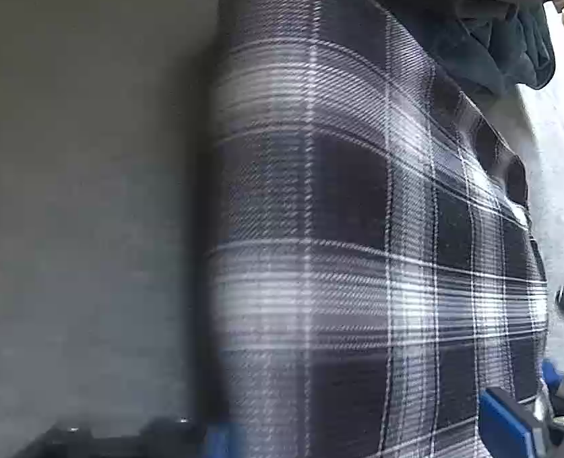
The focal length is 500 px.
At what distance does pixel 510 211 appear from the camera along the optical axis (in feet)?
0.71

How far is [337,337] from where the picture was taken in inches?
4.62

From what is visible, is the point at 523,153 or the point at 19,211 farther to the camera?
the point at 523,153

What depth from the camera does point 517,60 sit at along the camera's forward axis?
331mm

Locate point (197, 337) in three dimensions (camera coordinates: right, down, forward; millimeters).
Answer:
(-23, 29, 134)

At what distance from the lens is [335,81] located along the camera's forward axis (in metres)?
0.13

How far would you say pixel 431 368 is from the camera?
0.470 ft

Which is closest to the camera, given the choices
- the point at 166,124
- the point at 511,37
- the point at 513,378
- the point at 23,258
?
the point at 23,258

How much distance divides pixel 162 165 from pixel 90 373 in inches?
2.34

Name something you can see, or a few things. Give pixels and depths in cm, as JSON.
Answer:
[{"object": "black-and-white plaid flannel garment", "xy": [370, 238], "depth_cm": 13.0}]

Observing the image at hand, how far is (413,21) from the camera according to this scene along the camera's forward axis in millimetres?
250

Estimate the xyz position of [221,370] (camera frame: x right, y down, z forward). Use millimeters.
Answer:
(-14, 31, 110)

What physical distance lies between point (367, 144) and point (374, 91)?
17 mm

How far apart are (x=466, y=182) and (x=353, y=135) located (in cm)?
7.5

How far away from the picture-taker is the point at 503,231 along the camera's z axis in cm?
20.3

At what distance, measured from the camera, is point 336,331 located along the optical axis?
118 mm

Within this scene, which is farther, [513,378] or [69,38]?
[513,378]

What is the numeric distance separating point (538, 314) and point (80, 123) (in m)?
0.21
